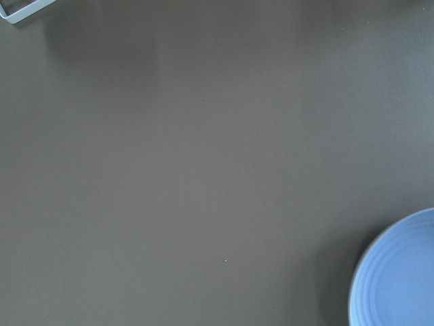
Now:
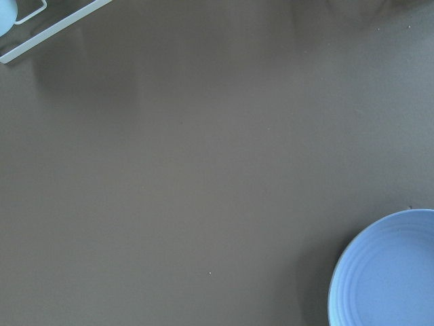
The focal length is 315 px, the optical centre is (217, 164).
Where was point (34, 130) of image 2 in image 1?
[44, 99]
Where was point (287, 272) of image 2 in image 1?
[306, 264]
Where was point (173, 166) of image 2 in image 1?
[192, 147]
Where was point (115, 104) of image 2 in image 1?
[132, 76]
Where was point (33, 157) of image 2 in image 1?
[42, 128]
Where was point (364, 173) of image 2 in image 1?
[395, 165]
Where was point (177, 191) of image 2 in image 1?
[195, 173]
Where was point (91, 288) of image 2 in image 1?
[100, 270]
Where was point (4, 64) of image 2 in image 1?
[12, 24]
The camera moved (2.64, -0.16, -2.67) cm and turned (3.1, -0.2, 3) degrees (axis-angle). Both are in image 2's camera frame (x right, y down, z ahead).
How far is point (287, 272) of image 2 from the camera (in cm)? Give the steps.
In image 1: (306, 264)
Lens distortion: small
Without the rotation = (306, 264) rotated by (-3.1, 0.2, -3) degrees = (315, 278)
Shift in x = 315 − 287 = 28 px
Pixels from centre = 315 − 217 = 98 px
Depth = (focal length × move right − pixels from centre × move ahead) ÷ shift = (315 × 2.64 − 98 × (-2.67)) ÷ 28 = (831.6 − (-261.66)) ÷ 28 = 1093.26 ÷ 28 = 39.0 cm
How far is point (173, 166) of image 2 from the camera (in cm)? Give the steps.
In image 1: (192, 147)
Lens distortion: small
Without the rotation = (192, 147) rotated by (-3.1, 0.2, -3) degrees = (193, 165)
Shift in x = 193 − 173 = 20 px
Pixels from centre = 193 − 217 = -24 px
Depth = (focal length × move right − pixels from centre × move ahead) ÷ shift = (315 × 2.64 − (-24) × (-2.67)) ÷ 20 = (831.6 − 64.08) ÷ 20 = 767.52 ÷ 20 = 38.4 cm
